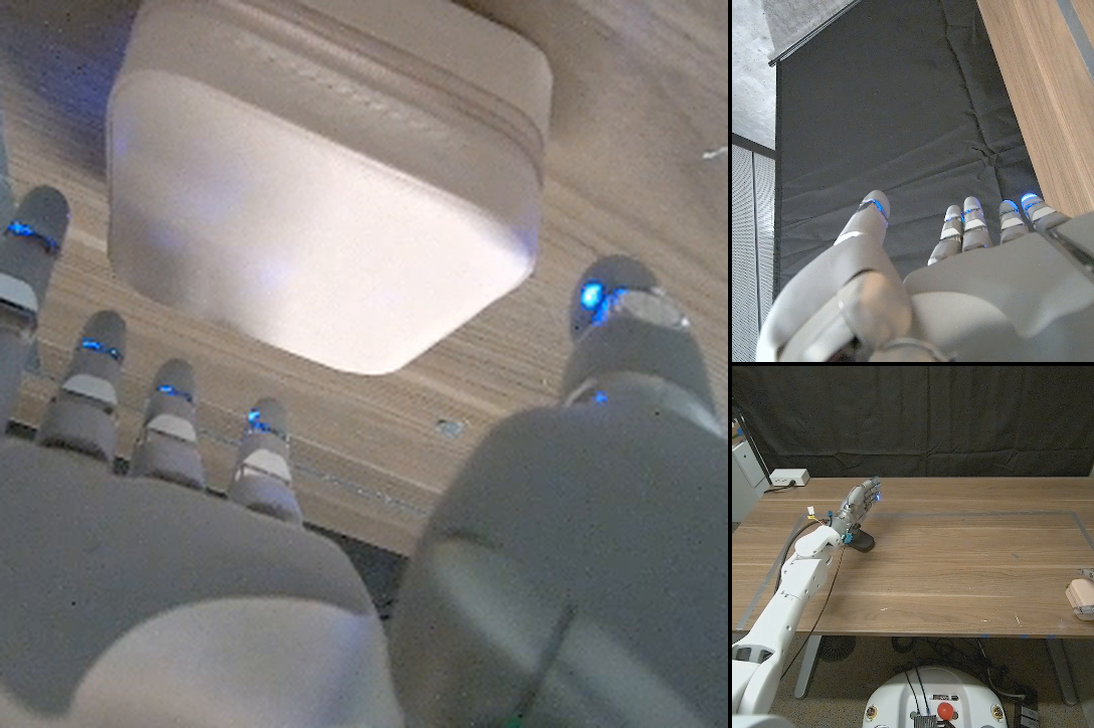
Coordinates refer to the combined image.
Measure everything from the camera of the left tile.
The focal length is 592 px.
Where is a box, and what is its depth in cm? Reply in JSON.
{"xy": [333, 166], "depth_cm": 11.6}
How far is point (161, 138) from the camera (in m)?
0.121
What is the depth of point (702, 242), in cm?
16.7
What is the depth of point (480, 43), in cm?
12.6
